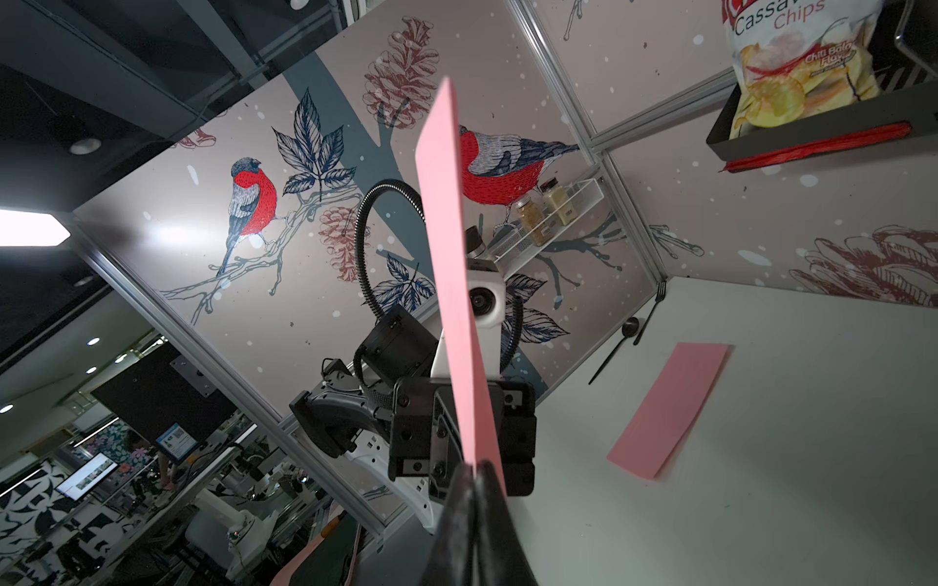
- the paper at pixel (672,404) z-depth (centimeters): 62
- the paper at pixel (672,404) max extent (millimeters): 301
